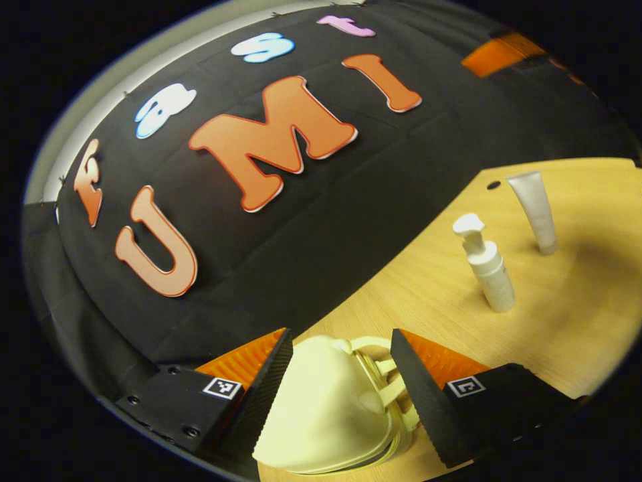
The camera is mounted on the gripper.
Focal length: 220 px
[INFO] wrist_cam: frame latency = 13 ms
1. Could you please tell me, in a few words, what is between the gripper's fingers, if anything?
A pale yellow, bag-like object
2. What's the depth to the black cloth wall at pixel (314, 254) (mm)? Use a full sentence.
The black cloth wall at pixel (314, 254) has a depth from the camera of 611 mm.
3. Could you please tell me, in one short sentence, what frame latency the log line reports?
The log line reports a frame latency of 13 ms.
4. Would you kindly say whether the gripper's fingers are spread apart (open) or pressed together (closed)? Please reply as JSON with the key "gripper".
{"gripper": "open"}
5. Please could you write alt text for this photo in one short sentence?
A fisheye view of a gripper at a wooden table, with colourful letters on a black backdrop.
